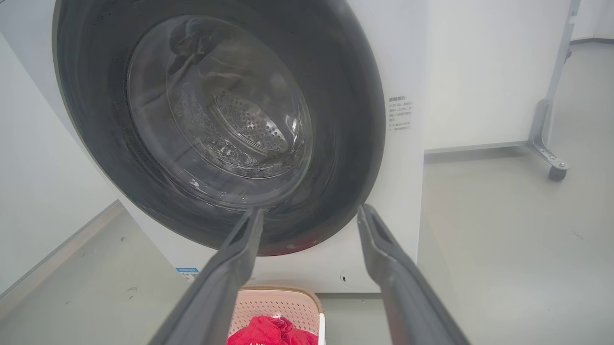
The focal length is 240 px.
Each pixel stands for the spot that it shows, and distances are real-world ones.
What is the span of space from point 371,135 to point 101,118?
36.3 centimetres

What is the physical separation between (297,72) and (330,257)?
341mm

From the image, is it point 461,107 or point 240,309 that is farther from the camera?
point 461,107

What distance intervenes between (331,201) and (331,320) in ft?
1.06

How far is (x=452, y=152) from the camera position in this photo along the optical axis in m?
0.87

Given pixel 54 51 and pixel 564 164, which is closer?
pixel 54 51

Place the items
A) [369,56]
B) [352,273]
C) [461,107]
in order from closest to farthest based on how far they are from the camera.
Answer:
[369,56] < [352,273] < [461,107]

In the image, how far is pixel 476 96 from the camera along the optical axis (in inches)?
27.94

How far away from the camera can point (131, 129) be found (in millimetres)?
345

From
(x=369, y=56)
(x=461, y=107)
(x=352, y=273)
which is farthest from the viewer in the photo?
(x=461, y=107)

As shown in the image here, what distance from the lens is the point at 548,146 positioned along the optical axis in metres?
0.70

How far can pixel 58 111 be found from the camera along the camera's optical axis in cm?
32.5

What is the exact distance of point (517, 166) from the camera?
70.8 centimetres

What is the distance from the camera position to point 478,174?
2.479 ft

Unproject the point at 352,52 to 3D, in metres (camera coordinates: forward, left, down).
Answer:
(0.223, -0.044, -0.133)

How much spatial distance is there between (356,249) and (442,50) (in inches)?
24.51

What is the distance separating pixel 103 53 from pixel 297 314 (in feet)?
1.74

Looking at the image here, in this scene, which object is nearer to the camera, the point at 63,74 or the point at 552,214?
the point at 63,74

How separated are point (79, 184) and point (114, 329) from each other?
682mm

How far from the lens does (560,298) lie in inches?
16.03

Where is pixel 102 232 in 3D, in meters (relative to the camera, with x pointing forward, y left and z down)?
(1.055, 0.928, 0.182)

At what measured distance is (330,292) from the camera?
57.7 cm

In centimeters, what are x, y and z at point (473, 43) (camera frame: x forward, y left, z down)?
(62.9, -46.1, -41.2)
